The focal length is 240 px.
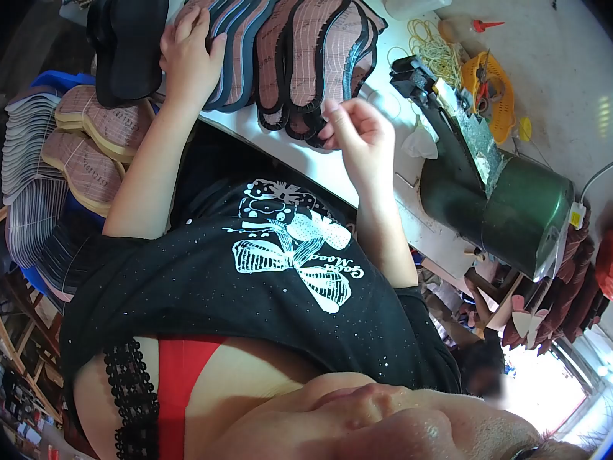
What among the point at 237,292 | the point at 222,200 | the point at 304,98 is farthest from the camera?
the point at 222,200

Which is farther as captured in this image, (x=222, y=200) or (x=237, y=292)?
(x=222, y=200)

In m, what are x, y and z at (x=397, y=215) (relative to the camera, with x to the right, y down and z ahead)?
(0.117, -0.020, 0.288)

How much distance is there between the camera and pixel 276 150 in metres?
0.369

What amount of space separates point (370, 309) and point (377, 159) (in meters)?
0.153

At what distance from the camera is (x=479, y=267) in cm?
107.0

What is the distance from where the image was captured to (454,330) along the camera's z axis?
4.102 ft

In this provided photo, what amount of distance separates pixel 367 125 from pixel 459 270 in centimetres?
68.9

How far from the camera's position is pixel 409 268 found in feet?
1.130

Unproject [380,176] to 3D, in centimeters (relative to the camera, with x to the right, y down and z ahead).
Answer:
(8.1, -5.8, 24.4)

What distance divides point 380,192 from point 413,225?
321 millimetres

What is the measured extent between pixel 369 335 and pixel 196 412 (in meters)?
0.162

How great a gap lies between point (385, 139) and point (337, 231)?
0.126m

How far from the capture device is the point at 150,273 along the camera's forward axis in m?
0.165

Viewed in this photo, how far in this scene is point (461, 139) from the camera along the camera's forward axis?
0.255 metres

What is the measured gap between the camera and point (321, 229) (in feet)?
0.961

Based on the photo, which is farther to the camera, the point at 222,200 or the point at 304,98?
the point at 222,200

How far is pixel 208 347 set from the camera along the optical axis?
14.0cm

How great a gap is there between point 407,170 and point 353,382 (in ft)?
1.477

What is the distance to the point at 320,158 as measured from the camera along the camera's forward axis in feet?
1.282

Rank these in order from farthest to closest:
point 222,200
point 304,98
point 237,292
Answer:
point 222,200
point 304,98
point 237,292

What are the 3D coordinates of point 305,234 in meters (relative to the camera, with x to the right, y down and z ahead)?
(-0.002, 0.006, 0.294)
